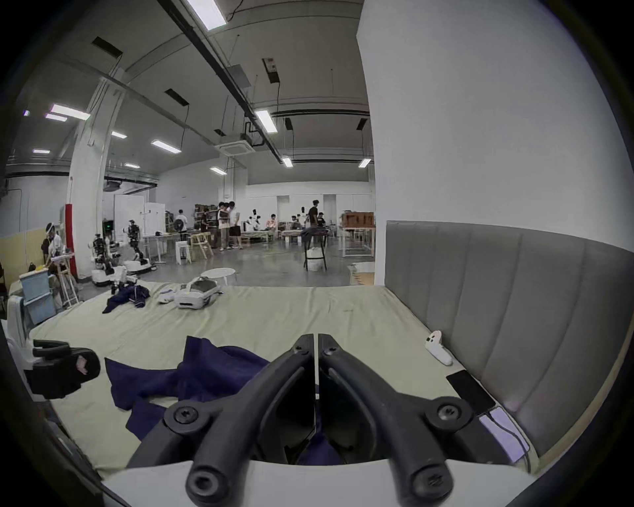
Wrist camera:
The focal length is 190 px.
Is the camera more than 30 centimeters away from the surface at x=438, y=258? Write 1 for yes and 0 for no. 1
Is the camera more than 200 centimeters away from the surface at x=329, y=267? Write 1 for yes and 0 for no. 1
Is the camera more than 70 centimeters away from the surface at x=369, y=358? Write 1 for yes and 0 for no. 0
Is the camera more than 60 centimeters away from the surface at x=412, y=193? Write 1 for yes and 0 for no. 1
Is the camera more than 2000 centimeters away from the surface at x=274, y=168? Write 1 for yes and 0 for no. 0
